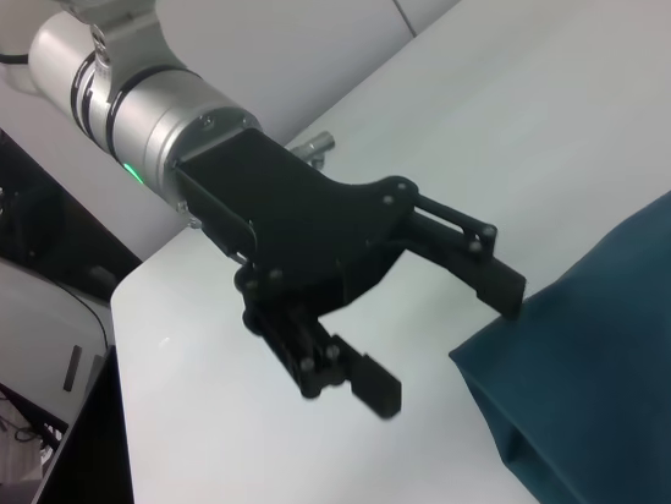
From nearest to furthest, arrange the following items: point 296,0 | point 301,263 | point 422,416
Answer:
point 301,263, point 422,416, point 296,0

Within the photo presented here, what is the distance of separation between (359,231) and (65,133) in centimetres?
54.0

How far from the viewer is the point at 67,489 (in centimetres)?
63.6

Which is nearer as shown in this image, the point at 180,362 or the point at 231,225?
the point at 231,225

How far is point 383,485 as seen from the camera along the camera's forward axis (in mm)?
410

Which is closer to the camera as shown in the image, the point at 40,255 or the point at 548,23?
the point at 548,23

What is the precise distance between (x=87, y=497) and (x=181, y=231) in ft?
0.980

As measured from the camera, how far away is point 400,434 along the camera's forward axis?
427mm

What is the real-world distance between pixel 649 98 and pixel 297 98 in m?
0.408

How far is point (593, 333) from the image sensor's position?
12.08 inches

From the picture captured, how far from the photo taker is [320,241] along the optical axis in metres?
0.287

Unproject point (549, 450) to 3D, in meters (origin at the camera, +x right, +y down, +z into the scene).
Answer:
(0.090, 0.083, 0.308)

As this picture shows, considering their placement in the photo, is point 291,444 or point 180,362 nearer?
point 291,444

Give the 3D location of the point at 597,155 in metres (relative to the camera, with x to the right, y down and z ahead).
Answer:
(0.175, -0.064, 0.494)

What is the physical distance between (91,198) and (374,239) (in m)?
0.572

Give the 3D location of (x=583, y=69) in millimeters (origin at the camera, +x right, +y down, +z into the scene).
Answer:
(192, -141, 574)

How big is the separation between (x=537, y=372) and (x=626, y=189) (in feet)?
0.615

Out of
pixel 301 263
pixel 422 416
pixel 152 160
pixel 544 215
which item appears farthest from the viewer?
pixel 544 215

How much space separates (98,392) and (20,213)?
101.2 cm

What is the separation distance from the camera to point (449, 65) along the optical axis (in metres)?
0.716

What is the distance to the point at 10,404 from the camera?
1787mm

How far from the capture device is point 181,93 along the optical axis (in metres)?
0.345

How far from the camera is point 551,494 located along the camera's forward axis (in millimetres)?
335
